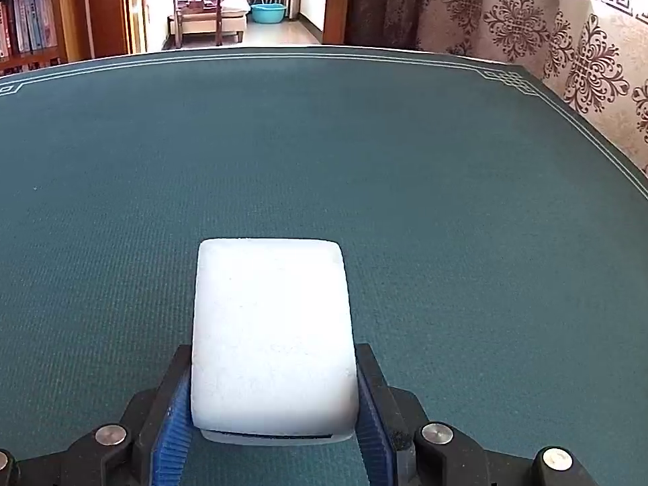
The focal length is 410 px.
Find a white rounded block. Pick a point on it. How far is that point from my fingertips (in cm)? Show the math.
Where the fingertips would meet: pixel (277, 355), depth ~ 13.1 cm
White rounded block: pixel (272, 331), depth ~ 11.0 cm
Ahead = object depth - fingertip depth = 11.0 - 13.1 = -2.1 cm
Right of the fingertips ~ -0.1 cm
Down from the fingertips ~ -1.2 cm
Total distance = sqrt(ahead**2 + right**2 + down**2) = sqrt((-2.1)**2 + (-0.1)**2 + (-1.2)**2) = 2.4 cm
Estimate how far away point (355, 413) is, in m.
0.100
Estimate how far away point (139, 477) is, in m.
0.069
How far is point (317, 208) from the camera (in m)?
0.241
